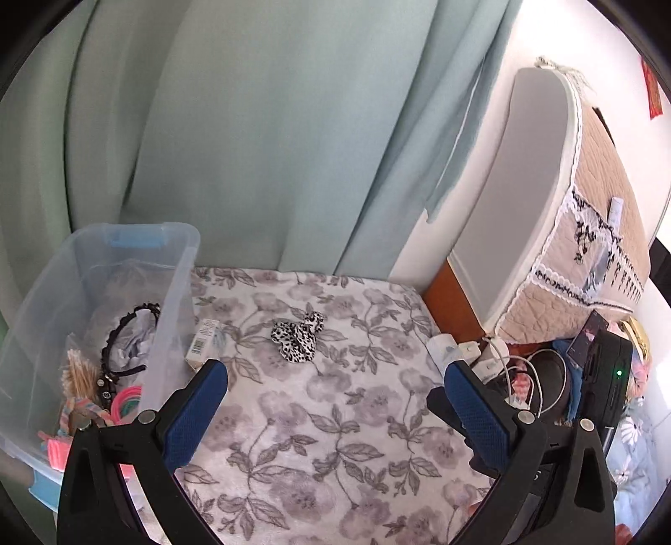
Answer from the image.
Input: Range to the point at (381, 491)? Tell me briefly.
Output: From the lens, the point at (381, 491) is about 9.5 inches away.
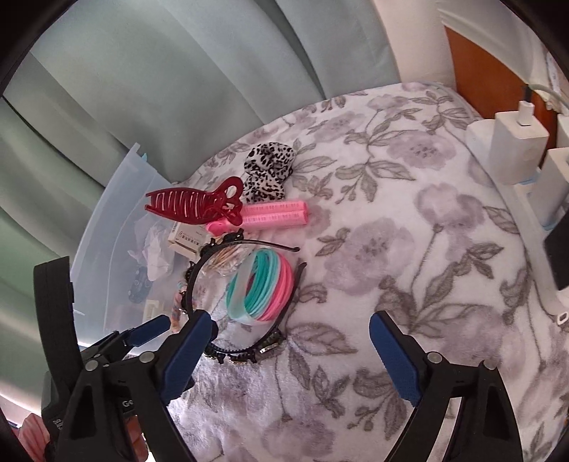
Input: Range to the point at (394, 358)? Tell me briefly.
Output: From the lens, the point at (394, 358) is about 3.0 inches away.
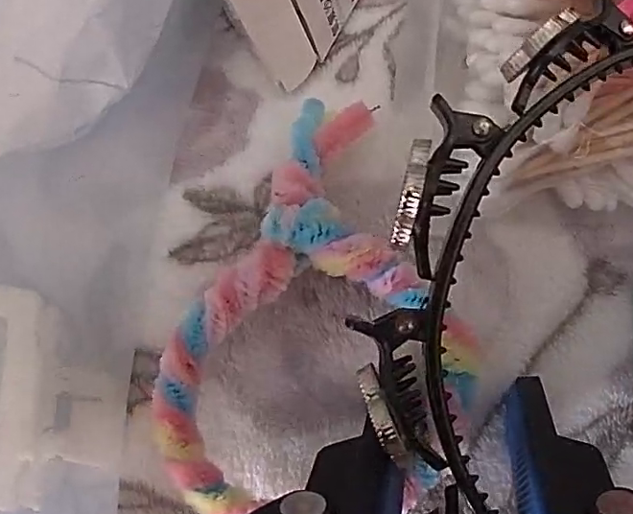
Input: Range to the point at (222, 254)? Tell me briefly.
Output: From the lens, the point at (222, 254) is about 5.7 inches away.
